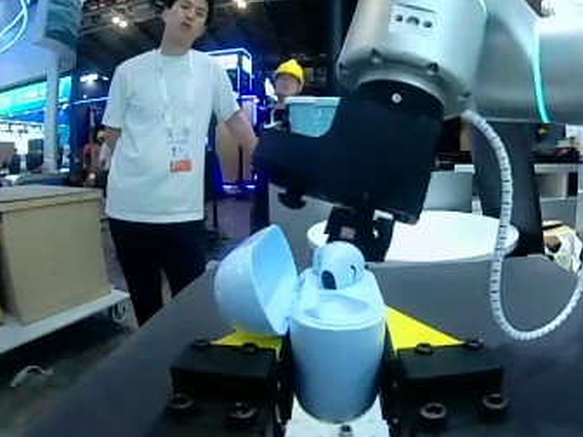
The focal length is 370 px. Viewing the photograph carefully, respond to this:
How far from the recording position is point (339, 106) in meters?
0.20

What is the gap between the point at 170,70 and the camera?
1100mm

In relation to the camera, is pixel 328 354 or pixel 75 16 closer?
pixel 328 354

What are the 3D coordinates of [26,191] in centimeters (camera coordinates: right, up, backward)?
(-129.7, 8.0, -143.7)

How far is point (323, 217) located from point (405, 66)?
1.27 m

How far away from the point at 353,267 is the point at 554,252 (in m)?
1.45

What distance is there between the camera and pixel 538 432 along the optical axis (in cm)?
19.9

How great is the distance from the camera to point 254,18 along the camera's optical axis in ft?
18.92

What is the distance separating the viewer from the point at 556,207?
6.302ft

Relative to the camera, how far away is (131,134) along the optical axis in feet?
3.67

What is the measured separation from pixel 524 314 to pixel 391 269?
28.5 cm

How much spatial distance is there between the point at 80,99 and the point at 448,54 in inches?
268.73

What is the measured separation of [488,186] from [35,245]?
1.85m

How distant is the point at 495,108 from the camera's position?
23.5cm

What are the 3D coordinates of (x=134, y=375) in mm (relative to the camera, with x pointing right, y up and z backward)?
(-165, -165, -331)

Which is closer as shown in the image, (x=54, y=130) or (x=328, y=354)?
(x=328, y=354)

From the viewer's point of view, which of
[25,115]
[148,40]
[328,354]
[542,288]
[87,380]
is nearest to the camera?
[328,354]

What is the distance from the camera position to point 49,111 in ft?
8.94

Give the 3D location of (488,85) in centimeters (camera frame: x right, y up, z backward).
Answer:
(14.3, 9.5, -22.6)

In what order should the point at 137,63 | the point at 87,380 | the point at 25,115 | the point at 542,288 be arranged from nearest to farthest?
1. the point at 87,380
2. the point at 542,288
3. the point at 137,63
4. the point at 25,115

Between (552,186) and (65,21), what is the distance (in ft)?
13.57

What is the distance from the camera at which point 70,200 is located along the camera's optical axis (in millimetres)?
1437

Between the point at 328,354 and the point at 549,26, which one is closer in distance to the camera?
the point at 328,354
